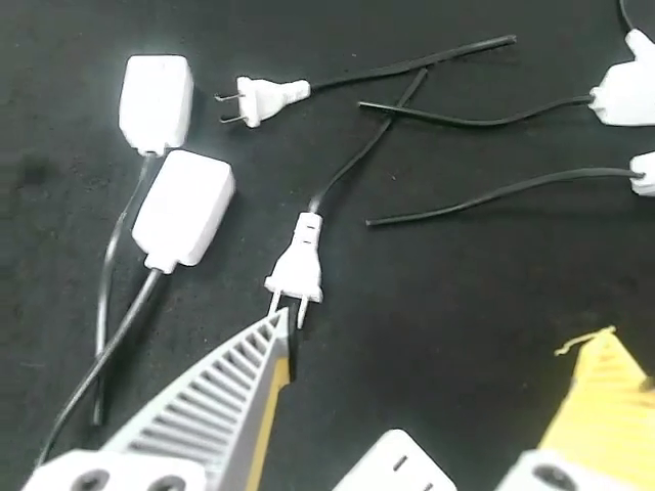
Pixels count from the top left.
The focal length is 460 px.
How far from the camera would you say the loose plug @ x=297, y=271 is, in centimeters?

21 cm

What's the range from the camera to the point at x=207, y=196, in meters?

0.22 m

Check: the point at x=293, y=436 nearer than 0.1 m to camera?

No

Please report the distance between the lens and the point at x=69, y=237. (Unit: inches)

9 in

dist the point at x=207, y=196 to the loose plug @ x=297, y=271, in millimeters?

56 mm

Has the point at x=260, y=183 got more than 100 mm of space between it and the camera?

Yes

